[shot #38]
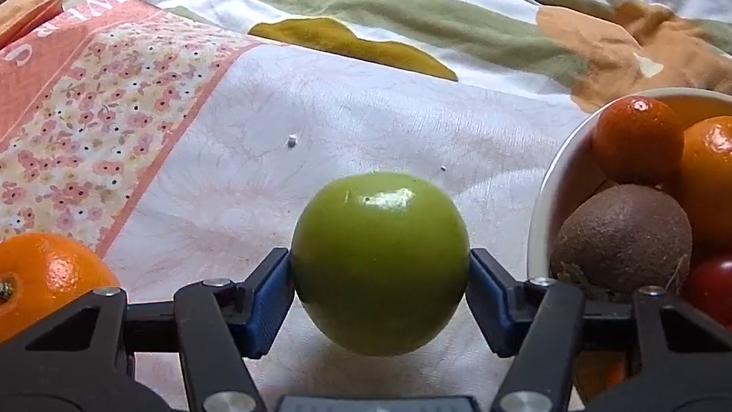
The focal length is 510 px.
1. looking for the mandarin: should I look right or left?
right
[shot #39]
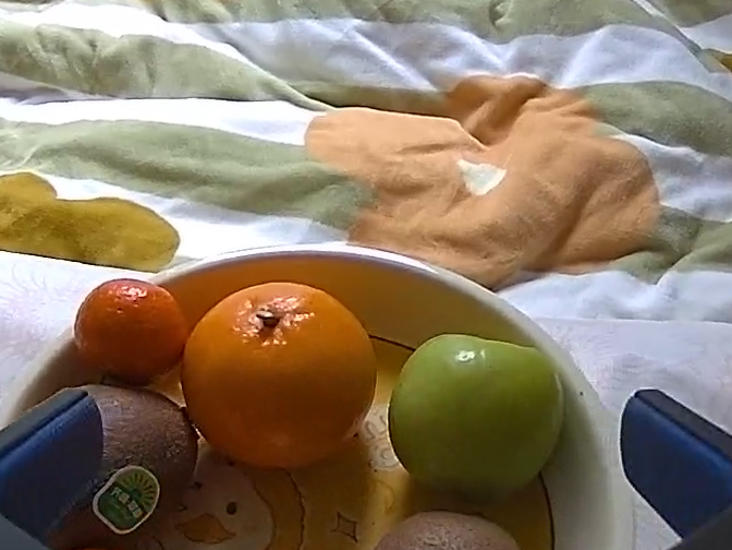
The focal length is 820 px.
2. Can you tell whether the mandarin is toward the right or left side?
left
